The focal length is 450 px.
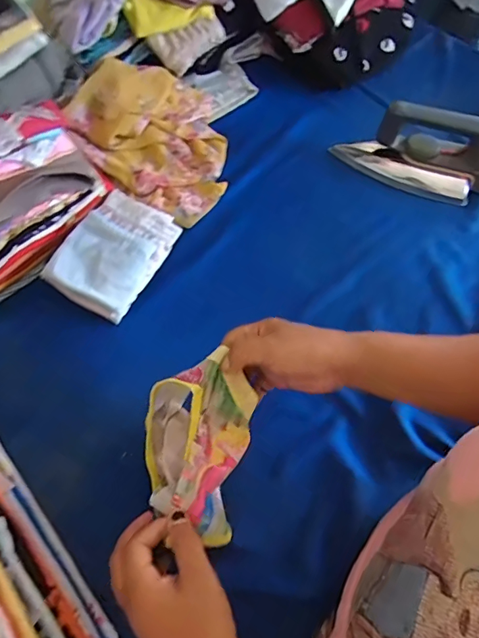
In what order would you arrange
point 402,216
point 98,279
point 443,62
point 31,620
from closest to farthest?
1. point 31,620
2. point 98,279
3. point 402,216
4. point 443,62

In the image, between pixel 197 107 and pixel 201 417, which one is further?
pixel 197 107

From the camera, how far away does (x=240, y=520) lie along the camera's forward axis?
425 millimetres

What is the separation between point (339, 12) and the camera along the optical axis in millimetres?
705

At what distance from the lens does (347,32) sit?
0.707 metres

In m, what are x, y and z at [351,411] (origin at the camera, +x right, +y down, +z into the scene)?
(0.120, 0.099, 0.480)

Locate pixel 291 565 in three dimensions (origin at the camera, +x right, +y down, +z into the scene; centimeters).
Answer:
(4.8, 22.6, 41.0)

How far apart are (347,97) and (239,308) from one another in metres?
0.410

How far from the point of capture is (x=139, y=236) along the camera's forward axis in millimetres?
556

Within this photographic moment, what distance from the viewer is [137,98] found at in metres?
0.653

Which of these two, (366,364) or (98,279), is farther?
(98,279)

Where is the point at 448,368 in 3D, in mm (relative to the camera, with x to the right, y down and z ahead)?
(171, 41, 368)

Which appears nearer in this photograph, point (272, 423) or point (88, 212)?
point (272, 423)

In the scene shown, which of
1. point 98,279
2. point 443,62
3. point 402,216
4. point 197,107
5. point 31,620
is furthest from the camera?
point 443,62

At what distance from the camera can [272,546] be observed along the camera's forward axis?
418 mm

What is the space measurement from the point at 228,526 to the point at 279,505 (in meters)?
0.056

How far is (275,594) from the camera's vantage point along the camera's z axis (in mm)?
392

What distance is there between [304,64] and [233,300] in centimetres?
42.4

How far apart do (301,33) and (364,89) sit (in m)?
0.139

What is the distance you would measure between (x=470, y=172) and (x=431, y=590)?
0.573m

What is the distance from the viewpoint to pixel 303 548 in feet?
1.385

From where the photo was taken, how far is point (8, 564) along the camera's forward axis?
357mm

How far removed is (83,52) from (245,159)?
0.921ft
